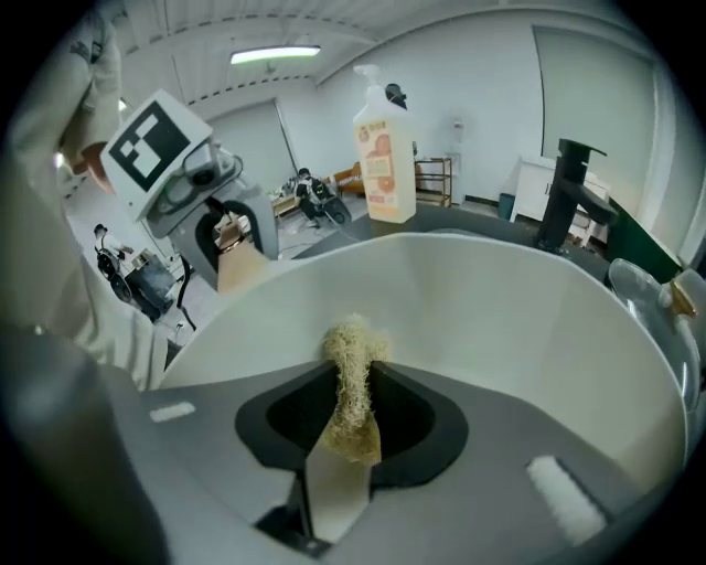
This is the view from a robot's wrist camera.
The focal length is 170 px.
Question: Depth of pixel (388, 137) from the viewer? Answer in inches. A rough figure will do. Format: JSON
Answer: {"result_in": 9}

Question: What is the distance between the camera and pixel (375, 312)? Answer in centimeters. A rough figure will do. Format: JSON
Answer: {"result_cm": 14}

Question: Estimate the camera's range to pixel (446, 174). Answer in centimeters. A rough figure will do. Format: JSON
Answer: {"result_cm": 186}

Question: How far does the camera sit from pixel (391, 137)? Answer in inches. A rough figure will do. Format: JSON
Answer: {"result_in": 9}

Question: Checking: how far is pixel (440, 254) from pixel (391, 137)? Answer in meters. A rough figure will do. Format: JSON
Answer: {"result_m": 0.24}

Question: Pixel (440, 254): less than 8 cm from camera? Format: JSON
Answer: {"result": false}

